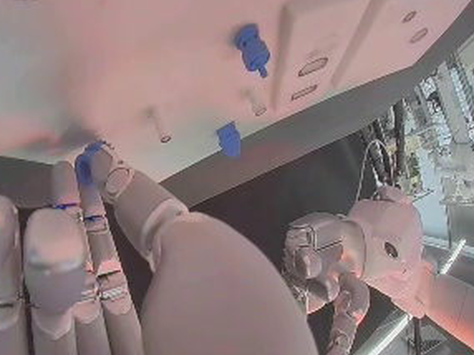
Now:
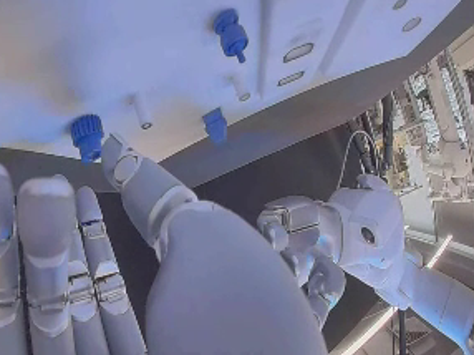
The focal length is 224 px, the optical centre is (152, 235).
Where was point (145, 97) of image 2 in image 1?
[163, 110]
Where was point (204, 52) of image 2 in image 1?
[223, 66]
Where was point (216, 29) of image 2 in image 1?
[237, 43]
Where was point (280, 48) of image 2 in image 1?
[296, 63]
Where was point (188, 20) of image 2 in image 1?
[209, 34]
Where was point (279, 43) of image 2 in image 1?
[295, 59]
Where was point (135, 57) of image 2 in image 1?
[155, 70]
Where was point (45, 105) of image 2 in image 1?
[63, 116]
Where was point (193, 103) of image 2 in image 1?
[210, 117]
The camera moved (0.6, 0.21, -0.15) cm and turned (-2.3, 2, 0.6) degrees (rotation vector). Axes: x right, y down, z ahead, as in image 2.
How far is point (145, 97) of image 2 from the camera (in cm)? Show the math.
In image 1: (163, 110)
Lens distortion: too large to triangulate
Depth ≈ 14.0 cm
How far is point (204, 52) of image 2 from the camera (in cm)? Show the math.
In image 1: (223, 66)
Lens distortion: too large to triangulate
Depth ≈ 11.4 cm
